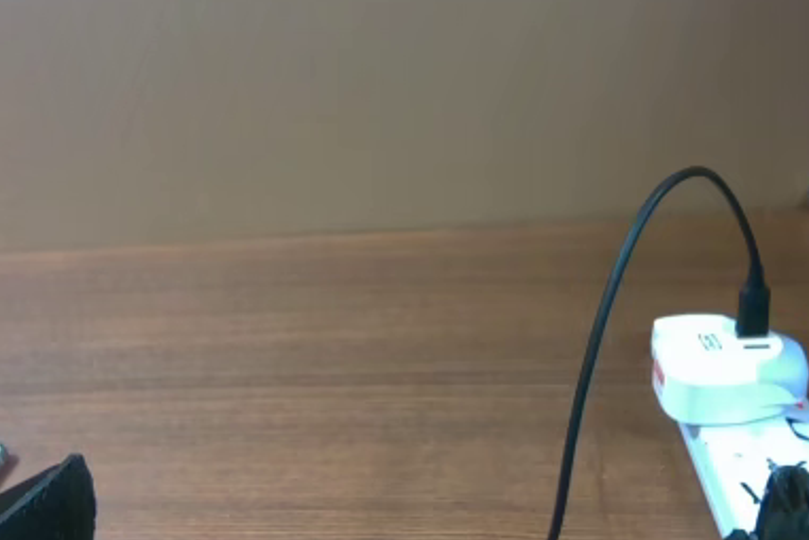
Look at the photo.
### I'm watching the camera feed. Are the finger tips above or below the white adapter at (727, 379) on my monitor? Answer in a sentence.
In the camera image, the finger tips are below the white adapter at (727, 379).

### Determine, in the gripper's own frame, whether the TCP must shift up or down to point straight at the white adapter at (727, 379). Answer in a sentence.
It's down.

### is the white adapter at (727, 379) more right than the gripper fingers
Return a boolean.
true

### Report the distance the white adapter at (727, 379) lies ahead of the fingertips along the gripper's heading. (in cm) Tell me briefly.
Something like 19.6 cm.

